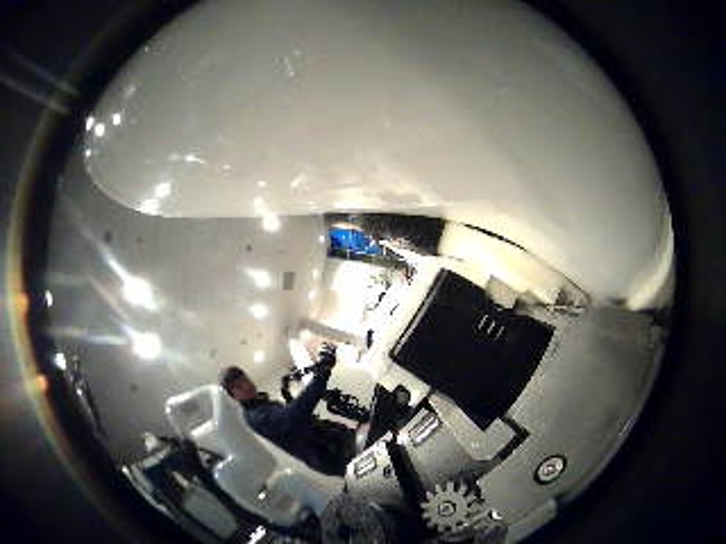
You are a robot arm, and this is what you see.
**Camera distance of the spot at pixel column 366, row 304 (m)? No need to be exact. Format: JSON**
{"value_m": 6.2}

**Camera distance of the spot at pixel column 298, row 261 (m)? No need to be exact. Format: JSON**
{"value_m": 5.2}

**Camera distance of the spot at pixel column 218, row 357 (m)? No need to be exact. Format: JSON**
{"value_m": 2.7}

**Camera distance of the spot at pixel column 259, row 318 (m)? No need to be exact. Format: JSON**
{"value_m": 3.9}

